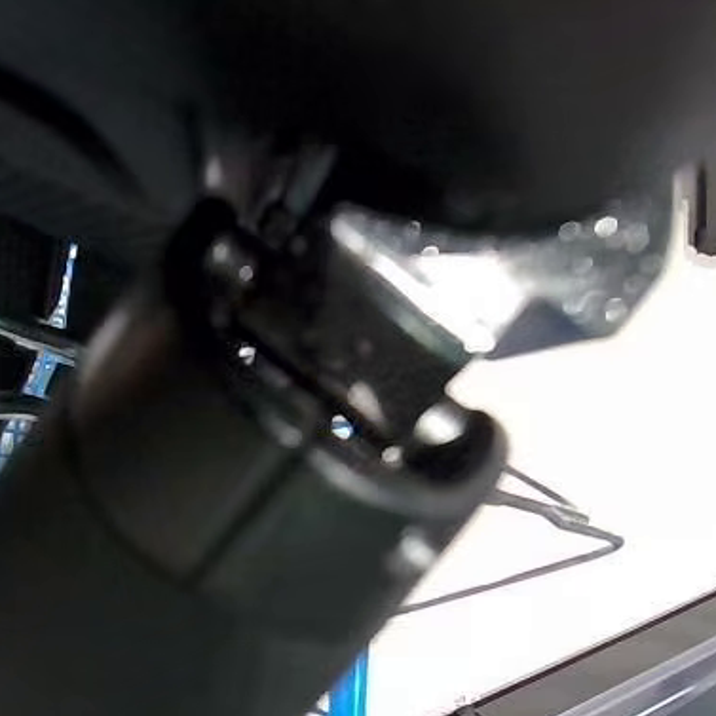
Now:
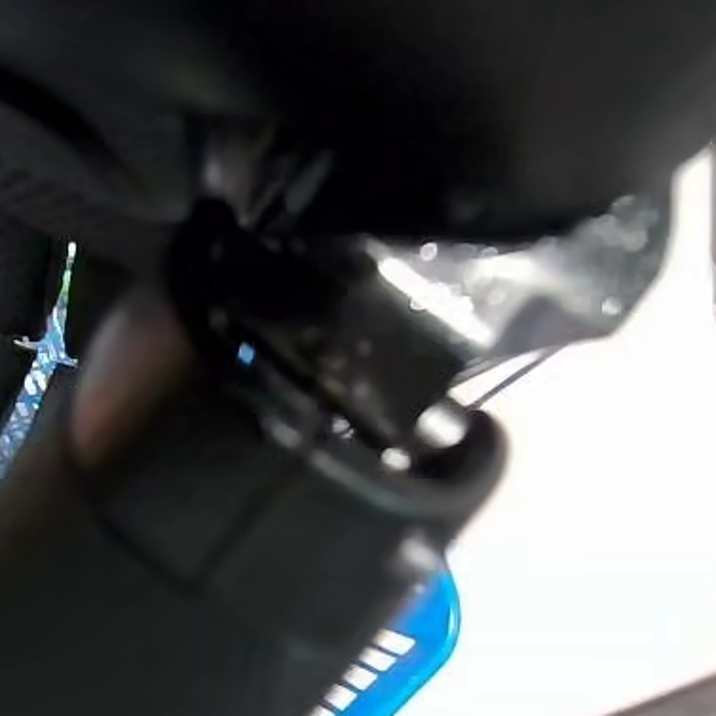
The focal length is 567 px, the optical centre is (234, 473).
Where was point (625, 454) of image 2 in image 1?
[603, 403]
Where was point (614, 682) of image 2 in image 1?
[598, 616]
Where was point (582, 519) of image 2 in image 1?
[562, 469]
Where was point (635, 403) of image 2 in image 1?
[611, 352]
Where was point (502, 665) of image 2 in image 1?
[492, 612]
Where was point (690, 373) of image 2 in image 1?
[664, 316]
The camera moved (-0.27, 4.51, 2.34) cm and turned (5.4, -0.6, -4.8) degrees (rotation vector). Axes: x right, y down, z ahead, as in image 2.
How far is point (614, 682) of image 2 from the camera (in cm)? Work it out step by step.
Match in image 1: (598, 616)
Lens distortion: small
With the camera's turn undone = (598, 616) rotated by (-5.4, 0.6, 4.8) degrees = (602, 707)
Shift in y = 707 − 682 = 25 px
Pixels from centre = 707 − 473 = 234 px
Depth = (focal length × move down − pixels from centre × move ahead) / shift = (567 × 4.51 − 234 × 2.34) / 25 = (2557.17 − 547.56) / 25 = 2009.61 / 25 = 80.4 cm
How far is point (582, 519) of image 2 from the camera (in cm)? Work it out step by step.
Match in image 1: (562, 469)
Lens distortion: small
With the camera's turn undone = (562, 469) rotated by (-5.4, 0.6, 4.8) degrees = (569, 551)
Shift in y = 551 − 519 = 32 px
Pixels from centre = 551 − 473 = 78 px
Depth = (focal length × move down − pixels from centre × move ahead) / shift = (567 × 4.51 − 78 × 2.34) / 32 = (2557.17 − 182.52) / 32 = 2374.65 / 32 = 74.2 cm
